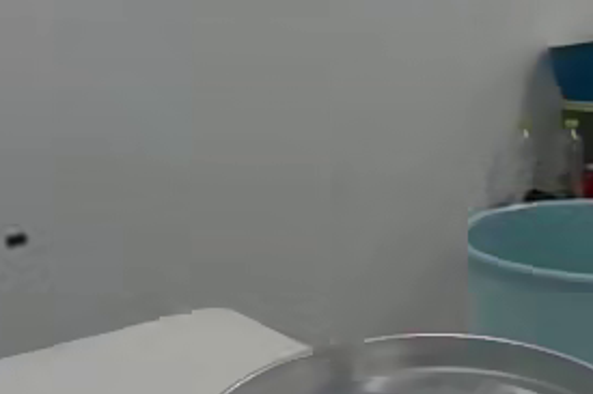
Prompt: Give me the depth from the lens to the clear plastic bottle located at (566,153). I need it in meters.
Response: 2.026

